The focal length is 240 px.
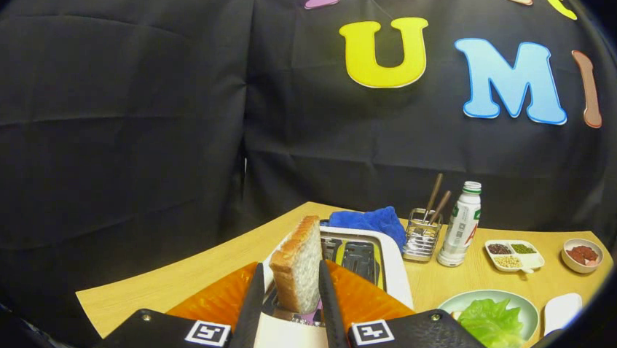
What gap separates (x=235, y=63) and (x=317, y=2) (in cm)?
47.2

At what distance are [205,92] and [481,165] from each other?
0.978m

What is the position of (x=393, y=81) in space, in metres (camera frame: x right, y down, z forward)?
(0.273, -0.333, 0.667)

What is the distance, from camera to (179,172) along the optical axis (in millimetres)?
751

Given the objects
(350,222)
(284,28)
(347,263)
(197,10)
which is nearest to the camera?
(347,263)

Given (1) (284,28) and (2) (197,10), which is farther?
(1) (284,28)

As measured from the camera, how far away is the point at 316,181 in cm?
86.5

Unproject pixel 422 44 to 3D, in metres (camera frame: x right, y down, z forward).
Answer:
(0.369, -0.466, 0.588)

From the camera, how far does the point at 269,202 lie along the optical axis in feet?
3.301

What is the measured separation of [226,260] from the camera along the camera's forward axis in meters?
0.440

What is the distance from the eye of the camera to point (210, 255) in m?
0.451

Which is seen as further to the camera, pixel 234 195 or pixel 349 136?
pixel 234 195

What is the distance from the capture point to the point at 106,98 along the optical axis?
45.9 centimetres

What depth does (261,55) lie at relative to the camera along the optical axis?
921 mm

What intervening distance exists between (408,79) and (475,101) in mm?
225

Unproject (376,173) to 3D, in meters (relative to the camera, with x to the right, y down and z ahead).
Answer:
(0.220, -0.002, 0.742)

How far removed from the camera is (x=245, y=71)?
0.954m

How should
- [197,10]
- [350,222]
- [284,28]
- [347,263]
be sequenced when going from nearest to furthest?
[347,263] → [350,222] → [197,10] → [284,28]

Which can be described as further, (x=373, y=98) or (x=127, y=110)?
(x=373, y=98)

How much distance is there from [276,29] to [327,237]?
40.73 inches

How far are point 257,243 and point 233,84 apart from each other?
0.753m

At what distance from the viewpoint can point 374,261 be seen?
7.56 inches

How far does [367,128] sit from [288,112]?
0.327 m
